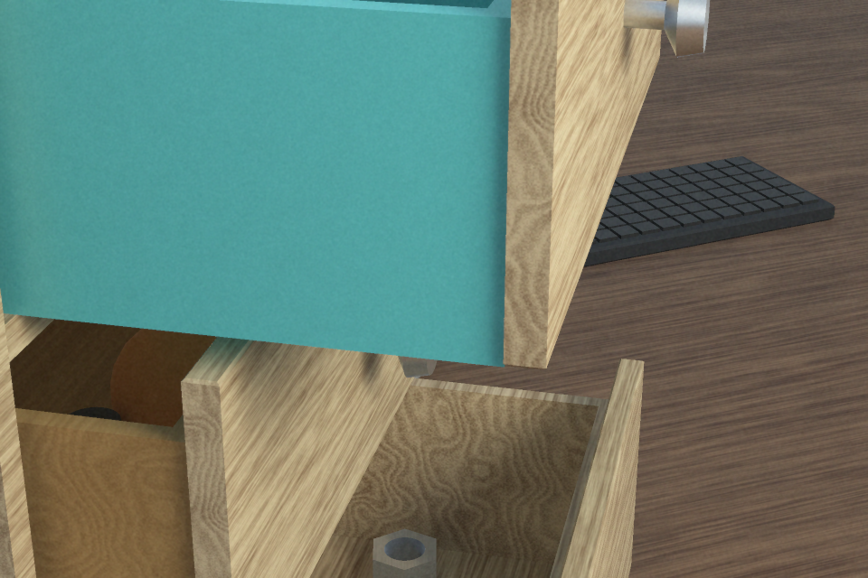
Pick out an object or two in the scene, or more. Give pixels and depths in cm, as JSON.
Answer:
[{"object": "nut", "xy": [404, 555], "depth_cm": 81.8}]

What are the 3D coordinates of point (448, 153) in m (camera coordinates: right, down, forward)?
(0.004, -0.036, 0.417)

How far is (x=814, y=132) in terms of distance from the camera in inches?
58.80

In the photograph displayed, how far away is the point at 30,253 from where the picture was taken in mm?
460

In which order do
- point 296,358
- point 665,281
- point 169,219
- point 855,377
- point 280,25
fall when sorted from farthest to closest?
1. point 665,281
2. point 855,377
3. point 296,358
4. point 169,219
5. point 280,25

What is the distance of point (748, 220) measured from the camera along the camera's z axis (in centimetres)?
125.7

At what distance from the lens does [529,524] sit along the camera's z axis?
814 millimetres

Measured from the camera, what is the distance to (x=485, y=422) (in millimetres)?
796

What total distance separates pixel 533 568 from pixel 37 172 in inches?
17.39

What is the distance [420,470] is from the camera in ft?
2.68

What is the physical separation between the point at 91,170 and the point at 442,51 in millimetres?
109

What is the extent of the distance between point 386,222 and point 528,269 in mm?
41

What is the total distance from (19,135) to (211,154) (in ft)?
0.19

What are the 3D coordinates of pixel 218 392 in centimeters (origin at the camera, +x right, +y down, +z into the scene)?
(-6.3, 3.0, 46.2)

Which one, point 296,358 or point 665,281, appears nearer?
point 296,358

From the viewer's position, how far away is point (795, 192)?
1.30m

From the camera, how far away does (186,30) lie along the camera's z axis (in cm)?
42.0

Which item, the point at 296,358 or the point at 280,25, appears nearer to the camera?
the point at 280,25
